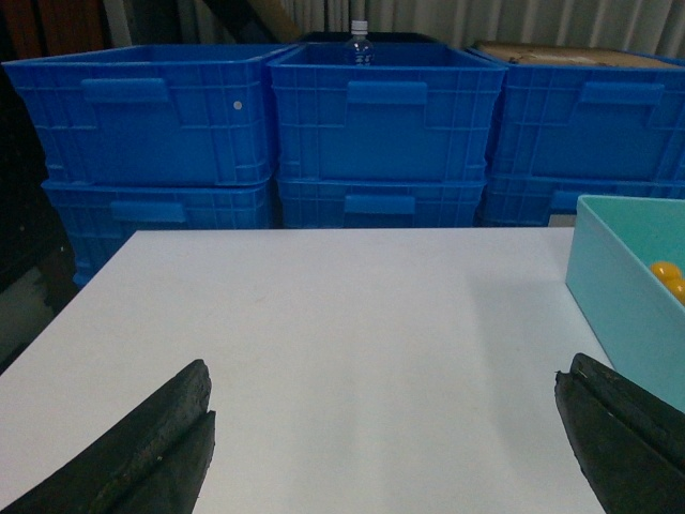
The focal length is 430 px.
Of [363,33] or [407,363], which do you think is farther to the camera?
[363,33]

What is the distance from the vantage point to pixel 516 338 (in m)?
0.417

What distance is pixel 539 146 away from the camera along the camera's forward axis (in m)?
0.650

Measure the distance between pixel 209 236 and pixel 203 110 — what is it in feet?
0.537

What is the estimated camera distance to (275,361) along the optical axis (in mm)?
390

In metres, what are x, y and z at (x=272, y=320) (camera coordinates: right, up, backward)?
(-0.083, -0.054, -0.442)

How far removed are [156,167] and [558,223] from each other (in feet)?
2.013

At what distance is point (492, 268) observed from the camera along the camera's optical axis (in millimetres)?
533

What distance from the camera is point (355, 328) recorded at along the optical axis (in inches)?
16.97

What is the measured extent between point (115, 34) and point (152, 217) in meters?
0.455

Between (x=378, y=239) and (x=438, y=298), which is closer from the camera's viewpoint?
(x=438, y=298)

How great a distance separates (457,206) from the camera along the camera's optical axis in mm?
660

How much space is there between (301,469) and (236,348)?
14.5 cm

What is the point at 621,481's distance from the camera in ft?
0.273

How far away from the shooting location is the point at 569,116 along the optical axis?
0.625 meters

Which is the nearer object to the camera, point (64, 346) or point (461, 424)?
point (461, 424)

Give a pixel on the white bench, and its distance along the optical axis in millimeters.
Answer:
(344, 344), 409 millimeters

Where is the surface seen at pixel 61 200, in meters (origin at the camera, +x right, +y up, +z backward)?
(-0.418, 0.096, -0.617)
